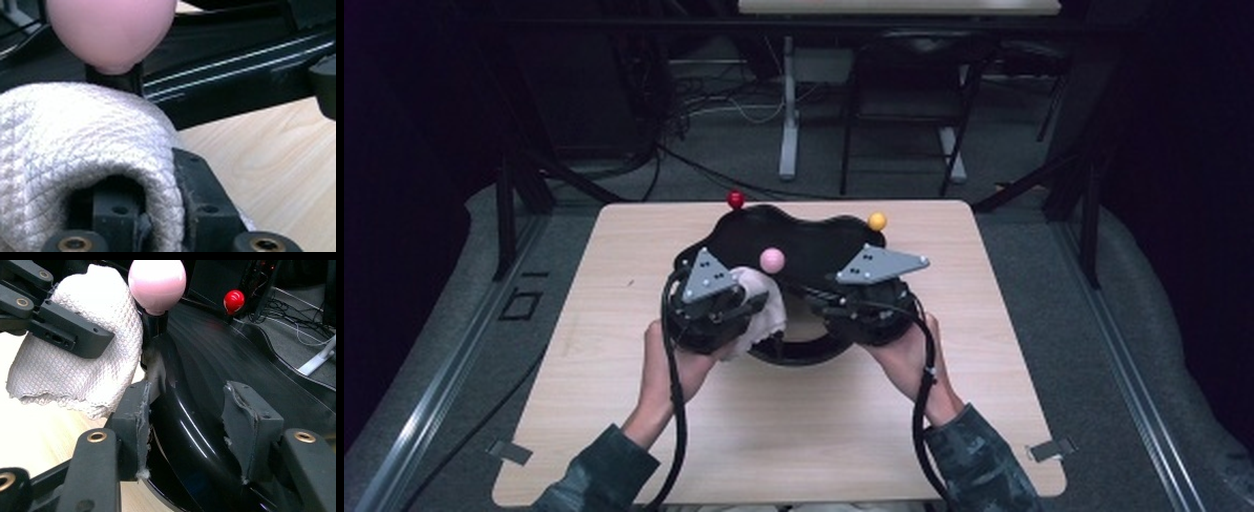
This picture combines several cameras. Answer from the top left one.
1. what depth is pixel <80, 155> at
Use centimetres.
8.3 centimetres.
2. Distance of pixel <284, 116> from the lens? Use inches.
18.2 inches.
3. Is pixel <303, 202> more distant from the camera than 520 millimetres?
Nope.
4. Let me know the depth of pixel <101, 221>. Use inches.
2.9 inches.
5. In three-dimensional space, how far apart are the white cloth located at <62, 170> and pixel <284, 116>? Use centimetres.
40.5 centimetres.
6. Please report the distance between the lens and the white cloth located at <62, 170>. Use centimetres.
8.4 centimetres.
